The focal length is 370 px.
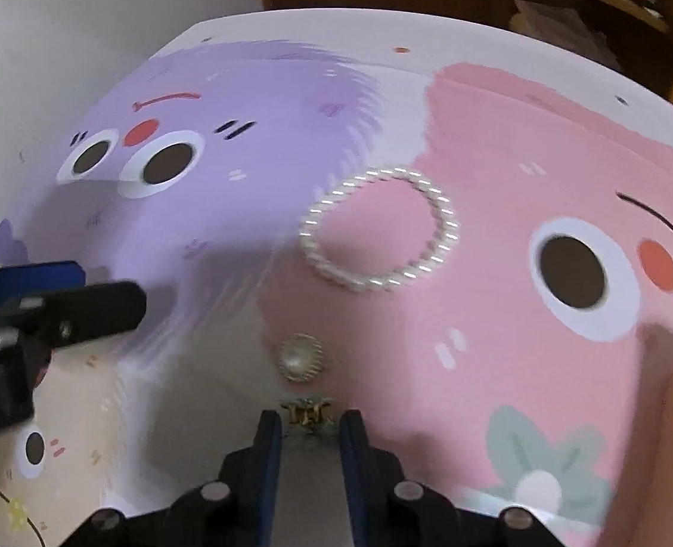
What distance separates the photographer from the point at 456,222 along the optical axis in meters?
0.168

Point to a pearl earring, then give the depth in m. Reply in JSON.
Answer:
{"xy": [300, 357], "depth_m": 0.137}

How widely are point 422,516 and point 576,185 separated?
199 millimetres

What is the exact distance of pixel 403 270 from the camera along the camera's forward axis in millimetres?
156

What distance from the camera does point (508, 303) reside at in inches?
5.68

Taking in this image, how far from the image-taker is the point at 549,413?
4.66 inches

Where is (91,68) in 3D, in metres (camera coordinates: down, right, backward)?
(-0.531, -0.571, -0.640)

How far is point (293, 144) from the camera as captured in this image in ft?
0.688

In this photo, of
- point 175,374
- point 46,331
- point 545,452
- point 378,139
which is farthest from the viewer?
point 378,139

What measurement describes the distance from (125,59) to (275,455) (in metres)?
1.039

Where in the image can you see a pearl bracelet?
[380, 228]

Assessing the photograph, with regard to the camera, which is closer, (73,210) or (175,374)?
(175,374)

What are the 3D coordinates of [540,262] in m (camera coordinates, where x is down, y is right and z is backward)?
(-0.008, 0.096, -0.154)

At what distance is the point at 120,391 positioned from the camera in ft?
0.456

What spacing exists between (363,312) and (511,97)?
0.206 metres

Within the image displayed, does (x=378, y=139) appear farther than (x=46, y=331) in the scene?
Yes

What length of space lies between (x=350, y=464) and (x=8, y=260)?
292 mm

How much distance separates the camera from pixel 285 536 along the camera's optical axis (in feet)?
0.342

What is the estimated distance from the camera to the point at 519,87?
0.769ft
